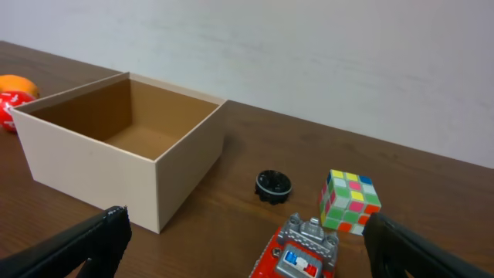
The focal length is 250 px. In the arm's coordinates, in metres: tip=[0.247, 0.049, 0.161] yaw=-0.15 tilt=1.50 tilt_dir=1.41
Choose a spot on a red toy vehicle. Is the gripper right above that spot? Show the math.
Red toy vehicle: at (301, 251)
Where the gripper would land: below the picture
Error right in the picture ~ 0.060 m
Error up in the picture ~ 0.075 m
Picture right, in the arm's axes = (cos(yaw), sin(yaw)) = (cos(-0.15), sin(-0.15)) = (0.989, -0.149)
Picture up, in the arm's axes = (-sin(yaw), cos(yaw)) = (0.149, 0.989)
Move = error right * picture right + error up * picture up = 0.060 * (0.989, -0.149) + 0.075 * (0.149, 0.989) = (0.071, 0.065) m
Goal = tip + move = (0.247, 0.049) + (0.071, 0.065) = (0.318, 0.114) m
Length of the move = sqrt(0.071**2 + 0.065**2) = 0.096 m
Lined up (within 0.02 m)? 0.096 >= 0.02, so no
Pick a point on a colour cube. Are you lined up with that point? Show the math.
Colour cube: at (349, 200)
Where the gripper would land: below the picture
Error right in the picture ~ 0.137 m
Error up in the picture ~ 0.161 m
Picture right, in the arm's axes = (cos(yaw), sin(yaw)) = (cos(-0.15), sin(-0.15)) = (0.989, -0.149)
Picture up, in the arm's axes = (-sin(yaw), cos(yaw)) = (0.149, 0.989)
Move = error right * picture right + error up * picture up = 0.137 * (0.989, -0.149) + 0.161 * (0.149, 0.989) = (0.159, 0.139) m
Goal = tip + move = (0.247, 0.049) + (0.159, 0.139) = (0.406, 0.188) m
Length of the move = sqrt(0.159**2 + 0.139**2) = 0.211 m
Lined up (within 0.02 m)? 0.211 >= 0.02, so no
